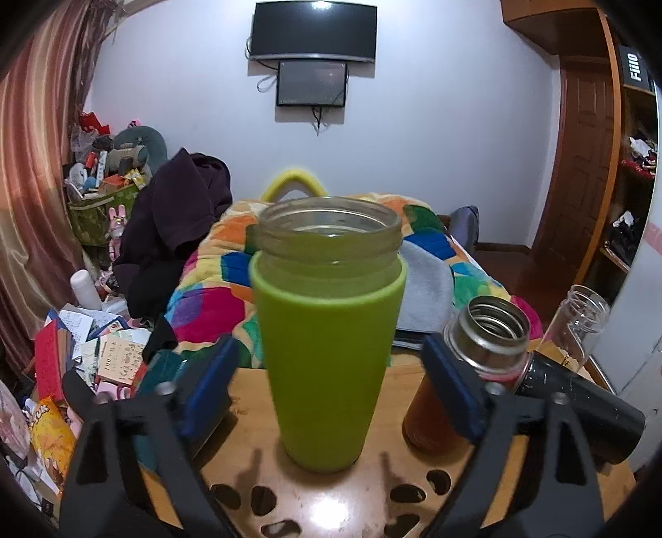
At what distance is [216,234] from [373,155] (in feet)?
4.044

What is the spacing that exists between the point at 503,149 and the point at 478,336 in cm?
212.4

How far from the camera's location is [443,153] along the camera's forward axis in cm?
153.2

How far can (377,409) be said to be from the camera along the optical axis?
203mm

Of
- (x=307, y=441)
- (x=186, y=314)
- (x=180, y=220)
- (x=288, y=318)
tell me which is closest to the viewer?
(x=288, y=318)

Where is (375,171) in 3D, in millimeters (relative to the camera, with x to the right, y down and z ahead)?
(288, -628, 1581)

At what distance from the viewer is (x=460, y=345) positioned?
12.3 cm

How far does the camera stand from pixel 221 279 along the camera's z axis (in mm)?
519

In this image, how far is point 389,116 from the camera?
1.385 m

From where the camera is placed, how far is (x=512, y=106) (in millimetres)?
1318

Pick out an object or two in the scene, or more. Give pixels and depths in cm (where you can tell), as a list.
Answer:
- round wooden table (332,508)
- tall green cup (326,356): 8.7 cm

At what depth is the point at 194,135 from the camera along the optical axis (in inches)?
51.72

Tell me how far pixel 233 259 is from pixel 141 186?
1137 mm

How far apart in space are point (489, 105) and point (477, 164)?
497mm

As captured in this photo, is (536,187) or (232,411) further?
(536,187)

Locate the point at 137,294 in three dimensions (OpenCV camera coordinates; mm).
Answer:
(-493, 69, 509)

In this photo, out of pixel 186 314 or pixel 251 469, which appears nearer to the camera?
pixel 251 469

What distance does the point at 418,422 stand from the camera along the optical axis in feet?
0.505
